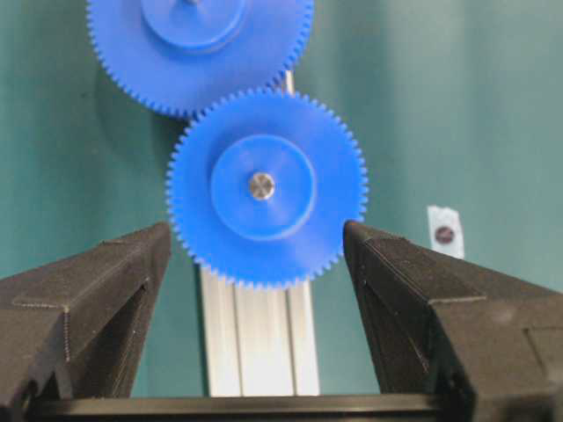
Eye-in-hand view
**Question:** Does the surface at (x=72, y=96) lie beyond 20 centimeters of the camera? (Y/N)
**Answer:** Y.

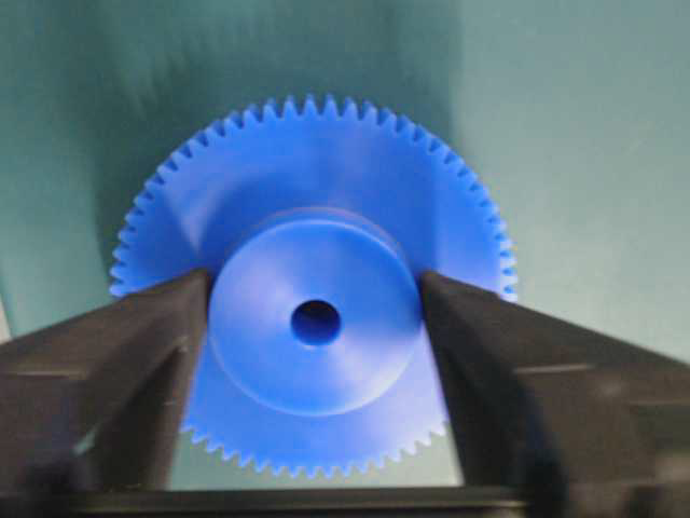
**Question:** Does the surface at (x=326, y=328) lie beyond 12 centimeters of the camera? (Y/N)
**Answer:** Y.

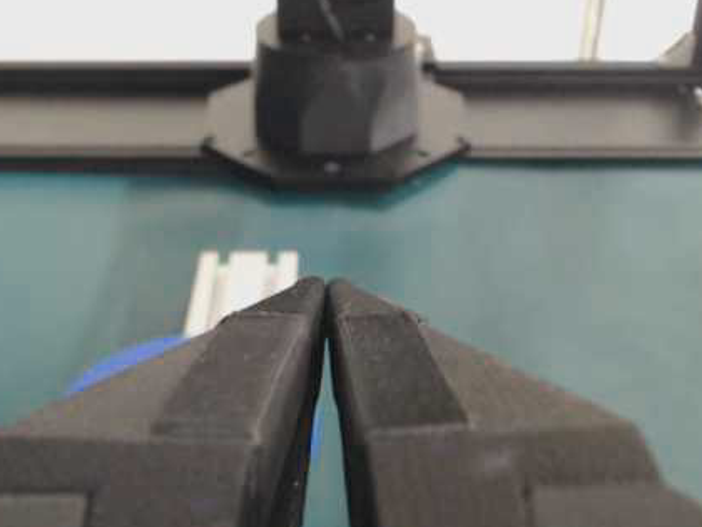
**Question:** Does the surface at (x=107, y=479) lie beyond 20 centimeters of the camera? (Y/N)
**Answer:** N.

